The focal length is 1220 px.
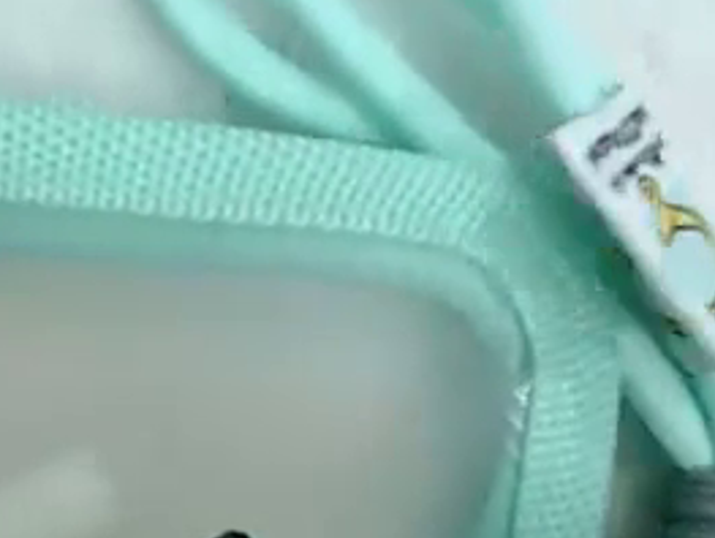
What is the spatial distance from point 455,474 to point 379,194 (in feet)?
0.114

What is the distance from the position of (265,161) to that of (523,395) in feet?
0.127

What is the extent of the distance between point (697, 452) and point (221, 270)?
0.189 ft

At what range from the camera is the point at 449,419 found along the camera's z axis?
0.465 feet

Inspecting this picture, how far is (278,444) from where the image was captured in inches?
5.56

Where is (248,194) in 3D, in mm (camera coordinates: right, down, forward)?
(-12, -8, 134)

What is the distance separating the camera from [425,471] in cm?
14.3

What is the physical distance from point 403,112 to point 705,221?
0.034 metres

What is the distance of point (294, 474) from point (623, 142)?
0.052m

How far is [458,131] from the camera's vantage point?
13.7 cm

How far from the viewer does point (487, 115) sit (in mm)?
143

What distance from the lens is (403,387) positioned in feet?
0.461

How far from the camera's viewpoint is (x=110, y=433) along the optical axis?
0.143m

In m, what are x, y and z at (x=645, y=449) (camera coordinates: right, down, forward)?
(0.034, 0.021, 0.144)

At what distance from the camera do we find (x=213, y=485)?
143mm

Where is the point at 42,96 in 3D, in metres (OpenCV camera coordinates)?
(-0.036, -0.020, 0.142)

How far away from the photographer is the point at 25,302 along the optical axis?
0.143 m
